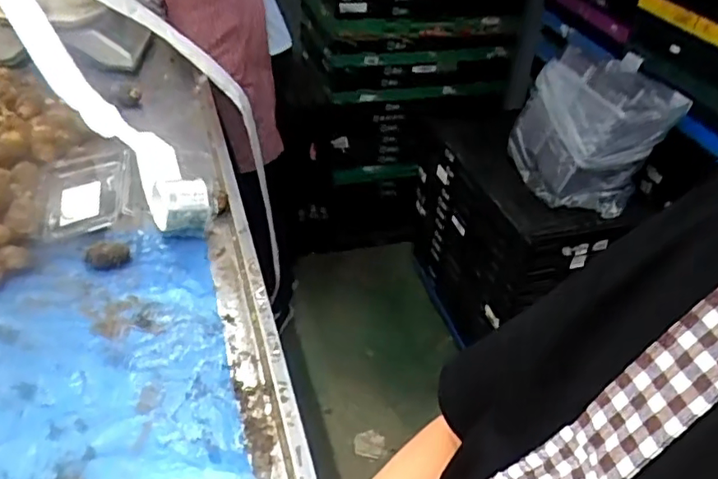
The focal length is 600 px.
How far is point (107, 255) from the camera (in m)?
0.814
